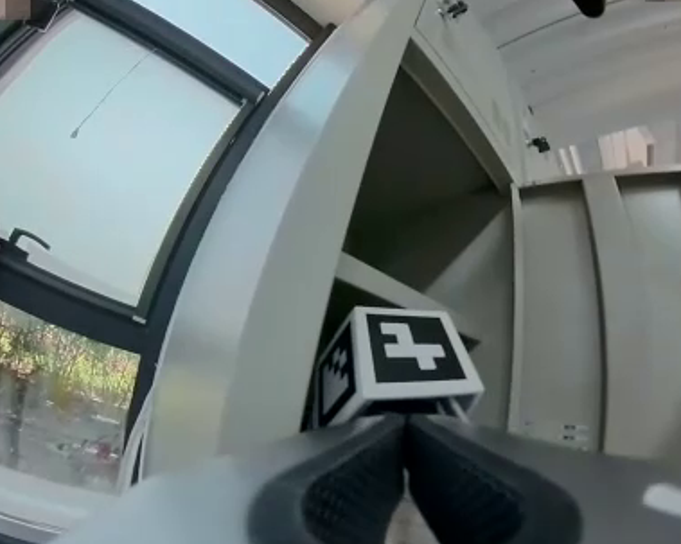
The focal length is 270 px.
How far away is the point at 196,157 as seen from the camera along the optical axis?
2.516 ft

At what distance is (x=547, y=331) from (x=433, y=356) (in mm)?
203

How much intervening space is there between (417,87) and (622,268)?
0.300 metres

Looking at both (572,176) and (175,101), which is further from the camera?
(175,101)

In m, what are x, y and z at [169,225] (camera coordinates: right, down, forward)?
(-0.467, -0.127, 0.704)

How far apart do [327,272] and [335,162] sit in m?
0.054

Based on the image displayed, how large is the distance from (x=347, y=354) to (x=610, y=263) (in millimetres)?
300

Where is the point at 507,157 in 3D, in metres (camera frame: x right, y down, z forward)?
(0.234, -0.171, 0.327)

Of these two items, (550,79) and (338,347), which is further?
(550,79)

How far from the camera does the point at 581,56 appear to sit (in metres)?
0.956

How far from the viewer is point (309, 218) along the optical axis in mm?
115

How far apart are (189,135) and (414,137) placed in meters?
0.744

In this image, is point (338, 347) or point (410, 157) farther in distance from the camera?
point (410, 157)

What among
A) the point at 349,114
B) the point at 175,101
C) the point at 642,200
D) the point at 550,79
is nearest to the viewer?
the point at 349,114

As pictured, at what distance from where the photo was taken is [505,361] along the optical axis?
0.262 m

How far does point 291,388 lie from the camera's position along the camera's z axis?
0.105 meters

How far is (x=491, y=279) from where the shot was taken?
321 mm

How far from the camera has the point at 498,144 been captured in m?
0.307

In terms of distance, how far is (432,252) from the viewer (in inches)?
16.96

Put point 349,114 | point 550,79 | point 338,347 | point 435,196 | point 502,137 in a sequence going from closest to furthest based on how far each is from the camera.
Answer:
point 349,114 → point 338,347 → point 502,137 → point 435,196 → point 550,79

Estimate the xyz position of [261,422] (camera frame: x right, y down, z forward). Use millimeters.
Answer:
(-35, 63, 106)

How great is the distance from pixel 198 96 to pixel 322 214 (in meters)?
0.977

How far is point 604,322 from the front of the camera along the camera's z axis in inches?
7.64
